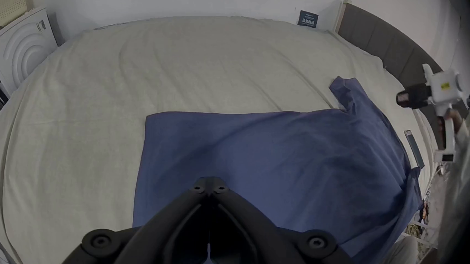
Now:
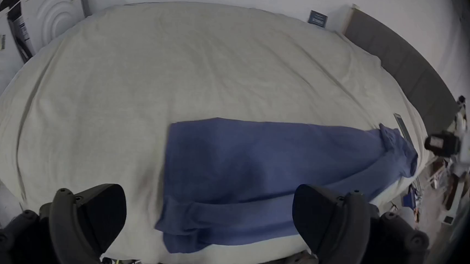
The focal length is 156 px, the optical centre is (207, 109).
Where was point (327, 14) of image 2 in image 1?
[318, 13]
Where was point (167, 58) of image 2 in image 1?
[119, 124]
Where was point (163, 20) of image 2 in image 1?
[125, 52]
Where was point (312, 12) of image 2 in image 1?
[302, 13]
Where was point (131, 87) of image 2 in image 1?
[80, 177]
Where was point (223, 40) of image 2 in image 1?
[194, 78]
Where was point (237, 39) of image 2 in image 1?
[212, 73]
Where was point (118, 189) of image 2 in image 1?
on the gripper
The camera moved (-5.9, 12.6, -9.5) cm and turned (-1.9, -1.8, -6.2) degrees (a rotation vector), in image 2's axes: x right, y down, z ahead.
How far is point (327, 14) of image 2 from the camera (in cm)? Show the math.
In image 1: (318, 13)
Lens distortion: too large to triangulate
Estimated depth ≈ 87.5 cm
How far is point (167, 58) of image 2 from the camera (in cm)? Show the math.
In image 1: (119, 124)
Lens distortion: too large to triangulate
Estimated depth ≈ 35.6 cm
